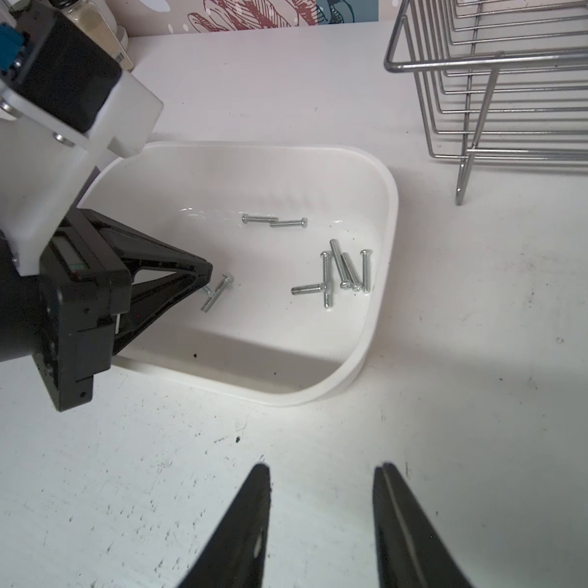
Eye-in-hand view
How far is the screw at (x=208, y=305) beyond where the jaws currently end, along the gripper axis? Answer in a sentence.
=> In the pointing direction, the distance still to close between the jaws and the screw at (x=208, y=305) is 17.4cm.
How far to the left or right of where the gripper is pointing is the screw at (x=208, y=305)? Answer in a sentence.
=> The TCP must translate sideways to align with the screw at (x=208, y=305), by 9.3cm to the left.
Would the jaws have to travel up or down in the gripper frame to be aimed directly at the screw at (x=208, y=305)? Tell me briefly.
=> Move down.
